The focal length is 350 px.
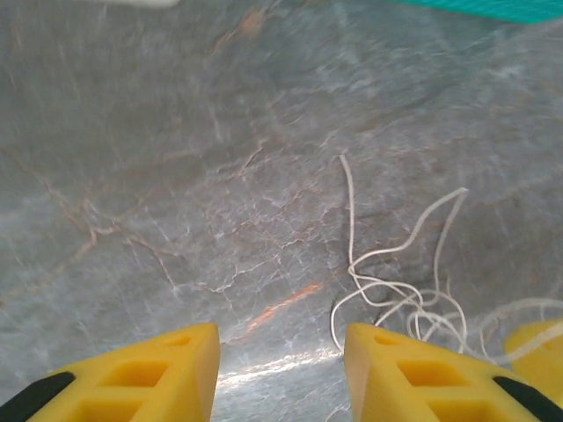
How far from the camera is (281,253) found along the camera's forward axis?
0.215 metres

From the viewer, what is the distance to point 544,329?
17.5 cm

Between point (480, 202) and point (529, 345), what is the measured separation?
0.120 meters

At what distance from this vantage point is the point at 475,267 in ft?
0.850

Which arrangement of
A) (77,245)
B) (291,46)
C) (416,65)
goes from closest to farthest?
(77,245), (291,46), (416,65)

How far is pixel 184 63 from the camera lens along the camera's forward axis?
0.649 feet

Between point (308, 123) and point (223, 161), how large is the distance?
0.060 m

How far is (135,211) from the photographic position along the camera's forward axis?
191mm

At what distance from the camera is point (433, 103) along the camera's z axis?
0.811ft

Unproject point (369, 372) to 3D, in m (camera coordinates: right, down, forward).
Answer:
(0.019, 0.034, 0.072)

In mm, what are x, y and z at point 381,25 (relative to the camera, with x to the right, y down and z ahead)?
(71, -128, 235)

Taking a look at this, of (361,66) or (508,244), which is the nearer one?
(361,66)

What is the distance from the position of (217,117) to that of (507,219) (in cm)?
23.2

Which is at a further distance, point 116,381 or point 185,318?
point 185,318

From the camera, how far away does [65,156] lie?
0.592 ft

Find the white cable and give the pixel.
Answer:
[409, 304]

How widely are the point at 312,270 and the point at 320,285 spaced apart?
0.45 inches

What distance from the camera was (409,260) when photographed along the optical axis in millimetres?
242
